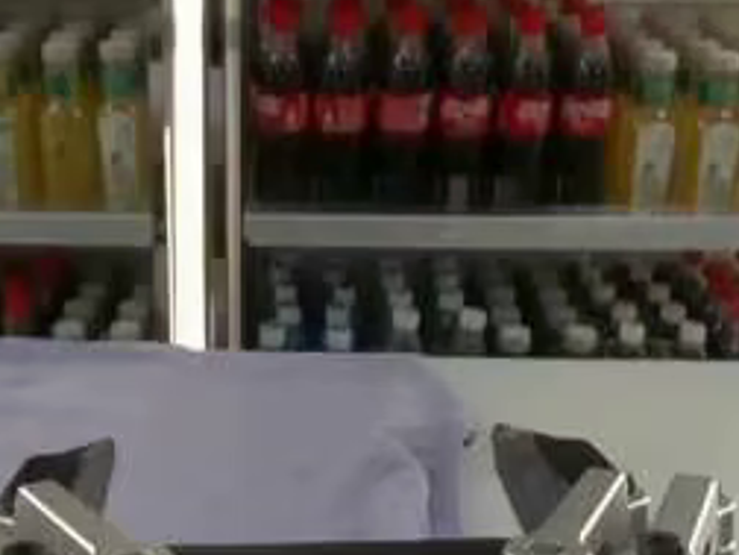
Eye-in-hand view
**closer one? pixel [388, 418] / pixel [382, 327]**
pixel [388, 418]

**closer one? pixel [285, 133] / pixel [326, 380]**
pixel [326, 380]

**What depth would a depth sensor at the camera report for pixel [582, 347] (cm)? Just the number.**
121.9

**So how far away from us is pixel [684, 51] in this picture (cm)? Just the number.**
117.0

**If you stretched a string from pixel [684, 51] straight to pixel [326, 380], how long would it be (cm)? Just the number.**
76.6

